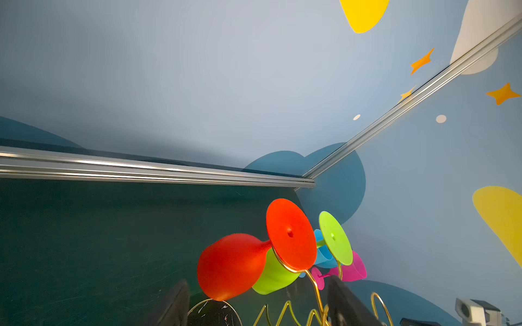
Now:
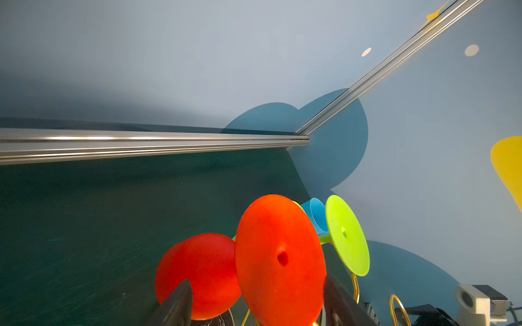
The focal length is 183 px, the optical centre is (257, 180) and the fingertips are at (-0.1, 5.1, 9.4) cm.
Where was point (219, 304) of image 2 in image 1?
[245, 276]
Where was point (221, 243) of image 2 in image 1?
[247, 236]
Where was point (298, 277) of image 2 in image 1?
[298, 243]
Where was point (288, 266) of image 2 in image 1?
[293, 238]
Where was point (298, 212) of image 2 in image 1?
[299, 211]
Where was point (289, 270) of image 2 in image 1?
[294, 241]
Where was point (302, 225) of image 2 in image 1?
[302, 218]
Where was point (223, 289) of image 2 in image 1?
[249, 266]
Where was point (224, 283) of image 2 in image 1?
[250, 262]
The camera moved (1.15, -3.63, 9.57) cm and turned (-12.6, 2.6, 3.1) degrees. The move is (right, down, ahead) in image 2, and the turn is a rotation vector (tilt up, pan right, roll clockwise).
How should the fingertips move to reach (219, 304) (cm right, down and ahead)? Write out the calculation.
Match in image 1: (245, 276)
Lens distortion: small
With the camera's turn undone = (245, 276) rotated by (12.6, -2.6, -3.1) degrees = (242, 230)
Disparity in y = 230 - 304 = -74 px
Pixels from centre = 230 - 180 = 50 px
Depth = (focal length × move down - pixels from centre × move ahead) / disparity = (183 × (-3.63) - 50 × 9.57) / (-74) = (-664.29 - 478.5) / (-74) = -1142.79 / (-74) = 15.4 cm
Right of the camera ≈ -3.2 cm
Down from the camera ≈ 9.6 cm
From the fingertips = (right, down, depth) - fingertips = (-3.2, 9.6, 15.4) - (-0.1, 5.1, 9.4) = (-3.1, 4.5, 6.0) cm
Between the fingers? no
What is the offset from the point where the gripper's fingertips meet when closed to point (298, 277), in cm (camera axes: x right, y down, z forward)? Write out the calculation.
Match in image 1: (298, 243)
Lens distortion: small
With the camera's turn undone = (298, 243) rotated by (12.6, -2.6, -3.1) degrees = (290, 198)
Disparity in y = 198 - 277 = -79 px
Pixels from centre = 198 - 180 = 18 px
Depth = (focal length × move down - pixels from centre × move ahead) / disparity = (183 × (-3.63) - 18 × 9.57) / (-79) = (-664.29 - 172.26) / (-79) = -836.55 / (-79) = 10.6 cm
Right of the camera ≈ 2.4 cm
Down from the camera ≈ 5.2 cm
From the fingertips = (right, down, depth) - fingertips = (2.4, 5.2, 10.6) - (-0.1, 5.1, 9.4) = (2.5, 0.1, 1.2) cm
Between the fingers? maybe
